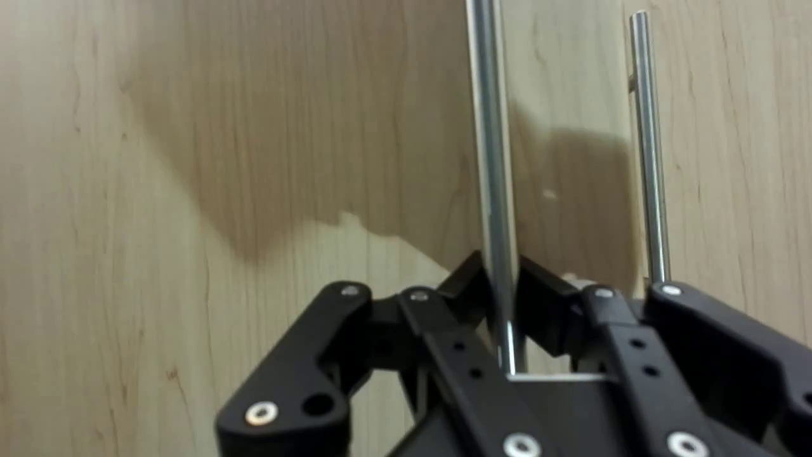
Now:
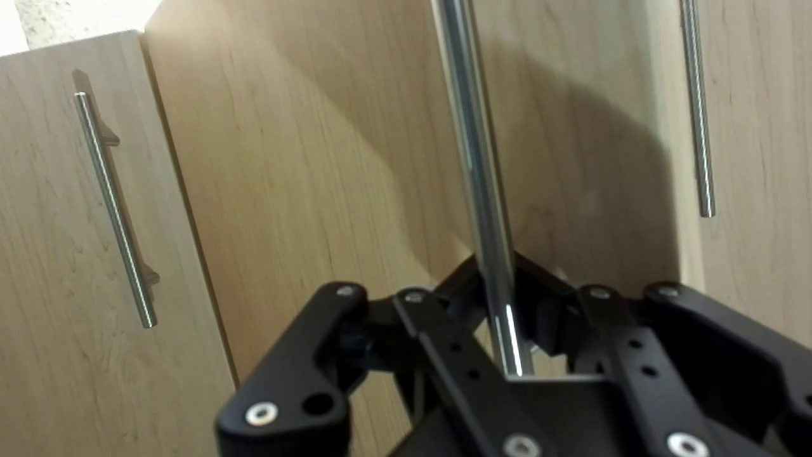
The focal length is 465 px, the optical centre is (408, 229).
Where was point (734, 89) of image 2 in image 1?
[702, 177]
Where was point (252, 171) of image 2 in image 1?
[26, 198]
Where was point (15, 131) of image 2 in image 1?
out of view
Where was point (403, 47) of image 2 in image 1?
[266, 62]
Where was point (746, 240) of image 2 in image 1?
hidden
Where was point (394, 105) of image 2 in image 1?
[242, 135]
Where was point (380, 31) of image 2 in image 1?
[239, 38]
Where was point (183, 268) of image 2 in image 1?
out of view
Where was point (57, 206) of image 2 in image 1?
out of view
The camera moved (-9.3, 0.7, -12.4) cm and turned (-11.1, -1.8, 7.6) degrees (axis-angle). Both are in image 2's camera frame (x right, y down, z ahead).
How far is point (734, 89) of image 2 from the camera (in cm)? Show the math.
Match in image 1: (702, 177)
Lens distortion: small
With the camera's turn undone = (702, 177) rotated by (11.1, 1.8, -7.6) degrees = (722, 37)
Disparity in y = 37 - 89 = -52 px
Pixels from centre = 37 - 229 = -192 px
Depth = (focal length * move down - pixels from centre * move ahead) / disparity = (465 * 0.7 - (-192) * (-12.4)) / (-52) = (325.5 - 2380.8) / (-52) = -2055.3 / (-52) = 39.5 cm
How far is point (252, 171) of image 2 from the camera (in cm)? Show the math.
Match in image 1: (26, 198)
Lens distortion: small
With the camera's turn undone = (26, 198) rotated by (11.1, 1.8, -7.6) degrees = (35, 158)
Disparity in x = 35 - 252 = -217 px
Pixels from centre = 35 - 408 = -373 px
Depth = (focal length * move right - pixels from centre * move ahead) / disparity = (465 * (-9.3) - (-373) * (-12.4)) / (-217) = (-4324.5 - 4625.2) / (-217) = -8949.7 / (-217) = 41.2 cm
